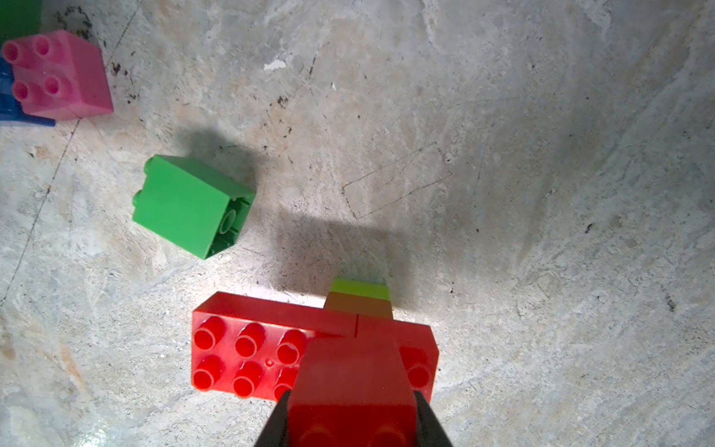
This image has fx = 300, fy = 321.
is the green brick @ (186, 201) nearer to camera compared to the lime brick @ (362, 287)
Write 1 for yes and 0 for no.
1
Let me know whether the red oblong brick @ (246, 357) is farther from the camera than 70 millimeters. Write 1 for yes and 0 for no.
1
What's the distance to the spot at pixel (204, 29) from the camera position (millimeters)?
155 millimeters.
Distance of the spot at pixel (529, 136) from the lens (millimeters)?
160 millimeters.
